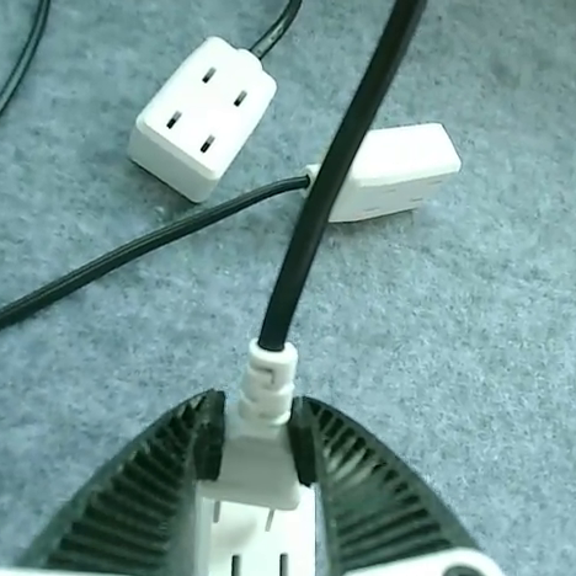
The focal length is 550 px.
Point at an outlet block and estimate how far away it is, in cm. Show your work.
Position in the image: (202, 117)
Edges: (159, 177), (244, 51)
Size in the image = sqrt((244 - 159)**2 + (177 - 51)**2) = 152 px
Actual size ~ 5.0 cm
Distance from the camera = focal length * actual size / size in the image = 550 * 5.0 / 152 = 18.1 cm
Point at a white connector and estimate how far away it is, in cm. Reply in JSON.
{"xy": [259, 481], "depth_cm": 11.7}
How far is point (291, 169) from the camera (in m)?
0.199
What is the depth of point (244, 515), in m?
0.130
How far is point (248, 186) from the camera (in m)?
0.189
